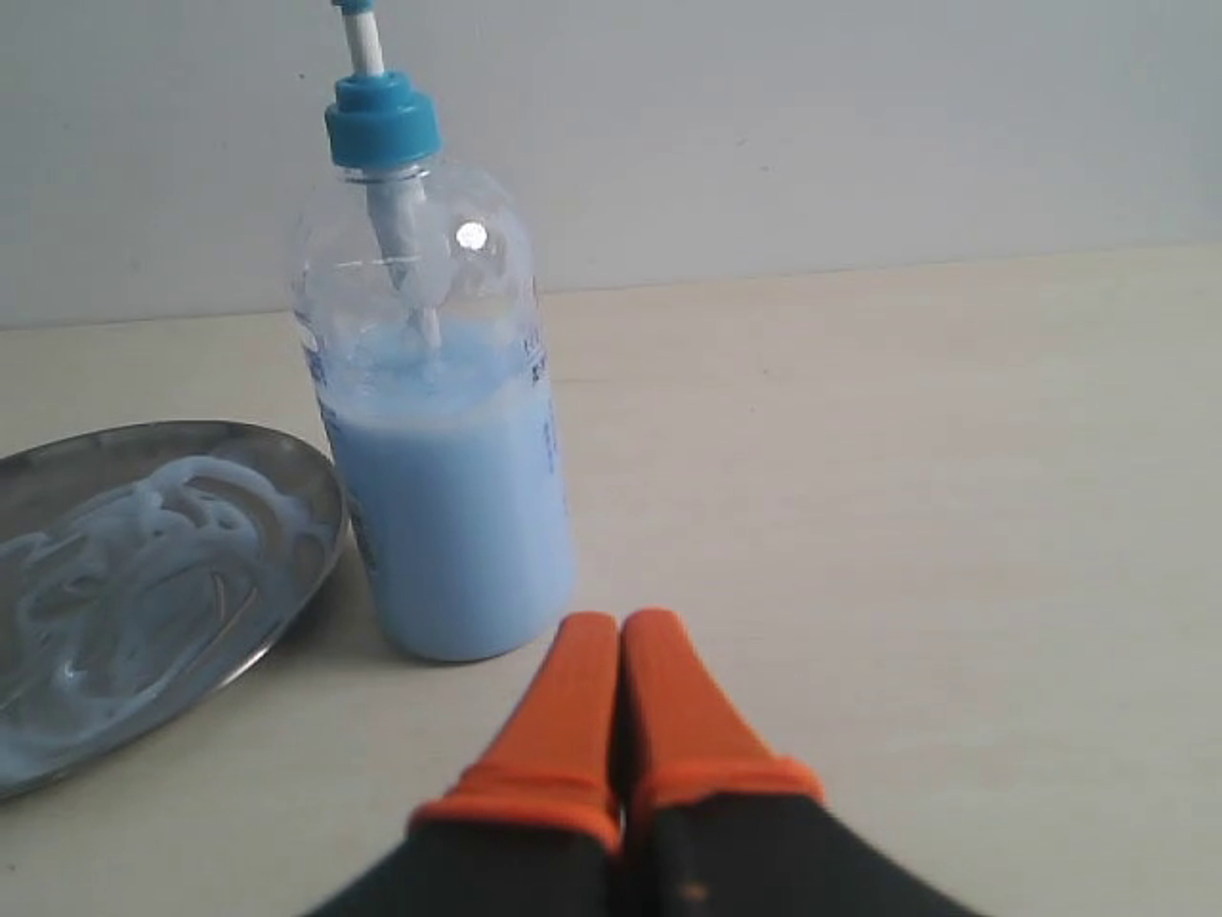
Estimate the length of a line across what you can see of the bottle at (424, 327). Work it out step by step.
Actual span ≈ 8.3 cm
Edges: (302, 345), (539, 311)
Span in the image = √((539 - 302)² + (345 - 311)²) = 239 px
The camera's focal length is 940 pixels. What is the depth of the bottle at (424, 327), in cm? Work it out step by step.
Depth = focal length × actual span / span in the image = 940 × 8.3 / 239 = 32.6 cm
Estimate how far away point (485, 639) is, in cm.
37.4
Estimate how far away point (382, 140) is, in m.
0.298
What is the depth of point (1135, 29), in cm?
58.2
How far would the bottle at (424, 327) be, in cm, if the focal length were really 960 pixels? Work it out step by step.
Depth = focal length × actual span / span in the image = 960 × 8.3 / 239 = 33.3 cm
